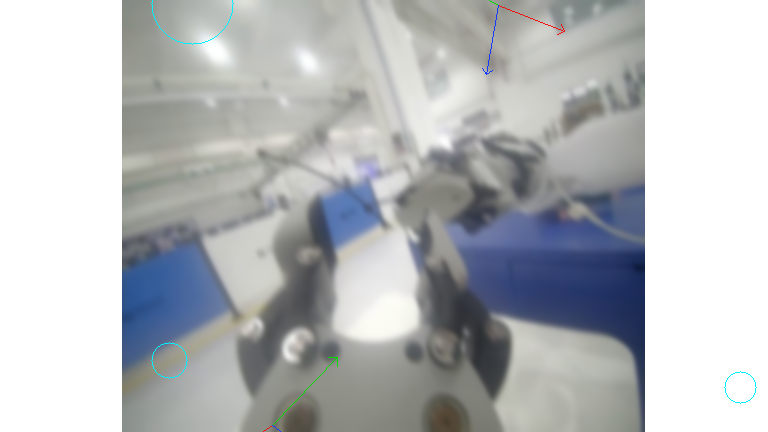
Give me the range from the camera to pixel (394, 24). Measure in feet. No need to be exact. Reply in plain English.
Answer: From the viewpoint of this photo, pixel (394, 24) is 11ft away.
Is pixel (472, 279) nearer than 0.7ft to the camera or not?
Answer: No.
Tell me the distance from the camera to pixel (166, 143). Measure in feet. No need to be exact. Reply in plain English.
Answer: The camera is separated from pixel (166, 143) by 11ft.
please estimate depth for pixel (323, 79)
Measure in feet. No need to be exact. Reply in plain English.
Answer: By my estimate, pixel (323, 79) is 13ft from the camera.
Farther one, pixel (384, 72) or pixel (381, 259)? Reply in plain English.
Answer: Of the pair pixel (384, 72) and pixel (381, 259), the one farther out is pixel (384, 72).
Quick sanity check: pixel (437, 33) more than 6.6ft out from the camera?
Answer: Yes.
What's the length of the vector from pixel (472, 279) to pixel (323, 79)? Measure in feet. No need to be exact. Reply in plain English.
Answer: In the real scene, pixel (472, 279) and pixel (323, 79) are separated by 16ft, point to point.
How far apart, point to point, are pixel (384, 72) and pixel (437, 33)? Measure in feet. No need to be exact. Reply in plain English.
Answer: Taking depth into account, pixel (384, 72) and pixel (437, 33) are 6ft apart.
